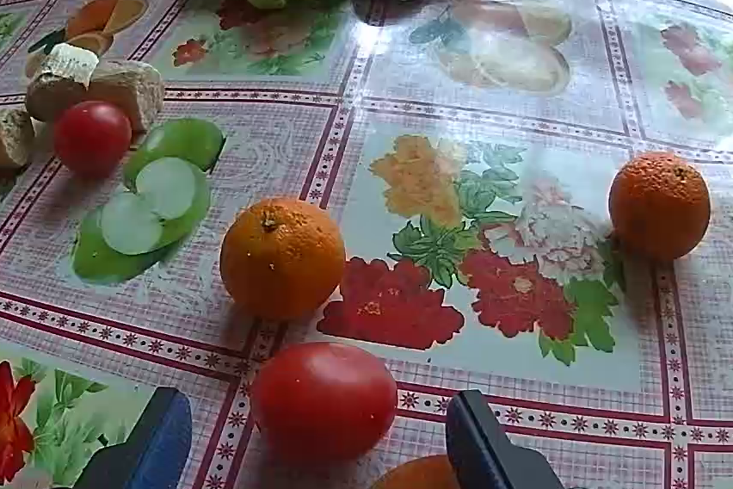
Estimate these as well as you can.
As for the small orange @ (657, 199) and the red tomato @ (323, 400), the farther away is the small orange.
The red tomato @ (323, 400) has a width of 3.3 cm.
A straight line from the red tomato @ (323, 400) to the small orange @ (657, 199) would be 11.7 cm long.
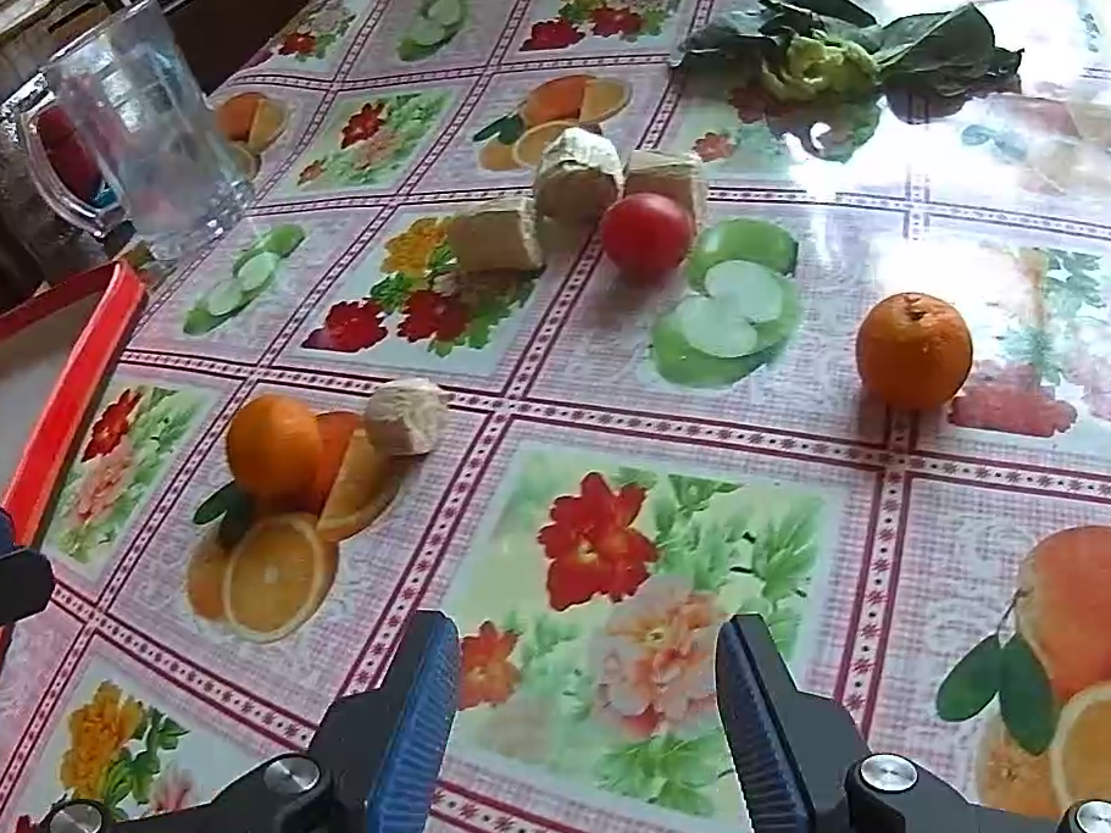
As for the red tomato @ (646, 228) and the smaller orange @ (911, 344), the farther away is the red tomato.
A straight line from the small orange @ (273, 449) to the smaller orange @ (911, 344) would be 19.4 cm long.
